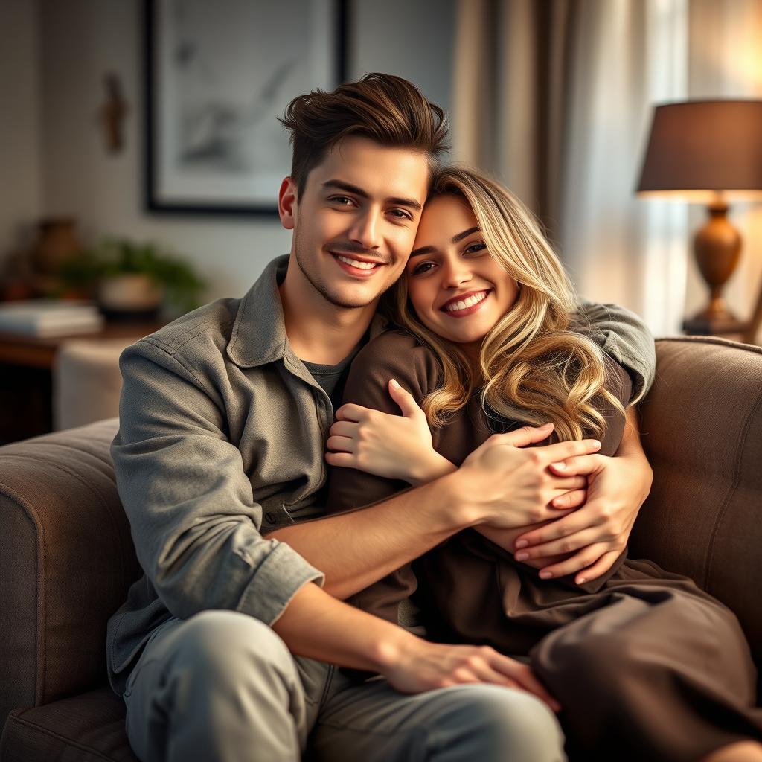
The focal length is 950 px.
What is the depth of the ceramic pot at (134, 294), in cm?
444.5
